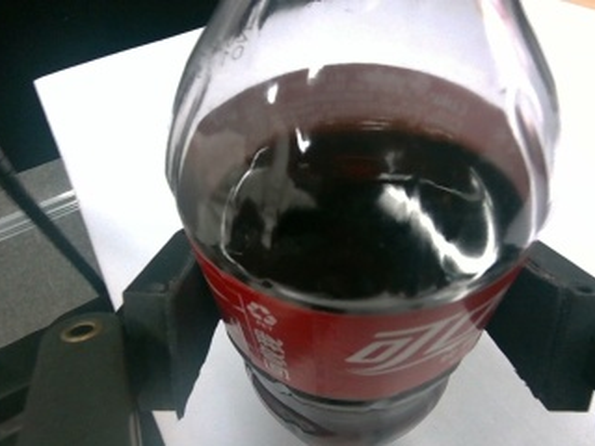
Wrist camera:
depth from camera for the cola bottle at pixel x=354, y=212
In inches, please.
Maybe 2.6 in.

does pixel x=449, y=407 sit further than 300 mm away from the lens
nope

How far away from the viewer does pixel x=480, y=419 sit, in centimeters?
Looks like 15.4 cm.

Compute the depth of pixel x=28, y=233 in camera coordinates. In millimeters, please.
I'd estimate 1311 mm.

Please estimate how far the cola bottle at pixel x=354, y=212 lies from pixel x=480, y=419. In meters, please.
About 0.134 m, straight-line.

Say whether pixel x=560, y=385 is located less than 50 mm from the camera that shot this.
nope

